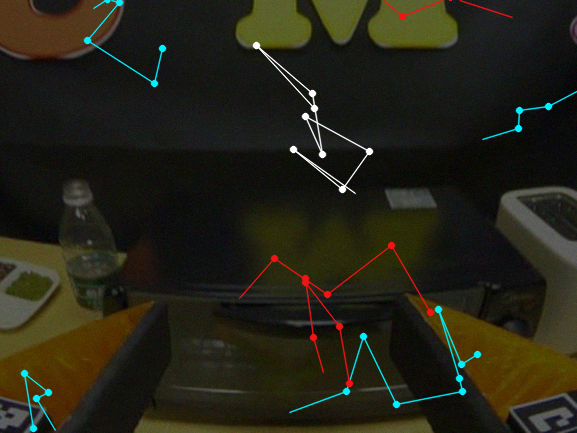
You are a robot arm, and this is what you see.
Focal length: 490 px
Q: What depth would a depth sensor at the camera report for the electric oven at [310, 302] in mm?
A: It's about 320 mm away.
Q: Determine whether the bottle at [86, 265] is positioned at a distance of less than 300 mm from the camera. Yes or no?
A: no
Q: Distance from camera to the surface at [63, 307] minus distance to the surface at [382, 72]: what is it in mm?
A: Close to -96 mm.
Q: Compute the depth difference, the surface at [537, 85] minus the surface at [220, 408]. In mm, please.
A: by 258 mm
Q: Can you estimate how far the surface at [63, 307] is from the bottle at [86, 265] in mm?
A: About 134 mm apart.
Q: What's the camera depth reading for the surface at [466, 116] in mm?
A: Its depth is about 682 mm.
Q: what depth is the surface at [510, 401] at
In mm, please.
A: 92 mm from the camera.
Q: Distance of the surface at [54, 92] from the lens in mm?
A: I'd say 647 mm.
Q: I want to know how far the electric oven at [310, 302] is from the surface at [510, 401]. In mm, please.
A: It's about 231 mm.
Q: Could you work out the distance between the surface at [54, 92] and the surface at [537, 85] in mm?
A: Somewhere around 769 mm.
